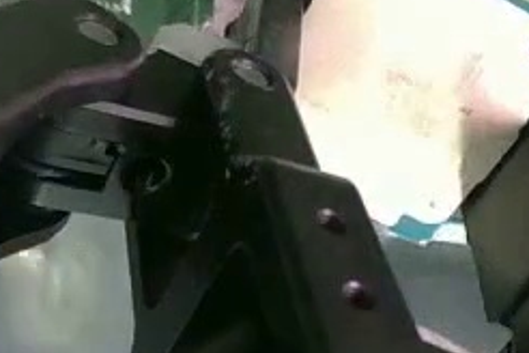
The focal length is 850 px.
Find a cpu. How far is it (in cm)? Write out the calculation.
Position in the image: (416, 82)
Opposite edges: (302, 19), (509, 145)
Apparent span = √((509 - 302)² + (145 - 19)²) = 242 px
Actual span ≈ 4.3 cm
Depth = focal length × actual span / apparent span = 850 × 4.3 / 242 = 15.1 cm
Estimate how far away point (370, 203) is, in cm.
15.6
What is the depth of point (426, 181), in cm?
15.5
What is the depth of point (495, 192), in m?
0.153
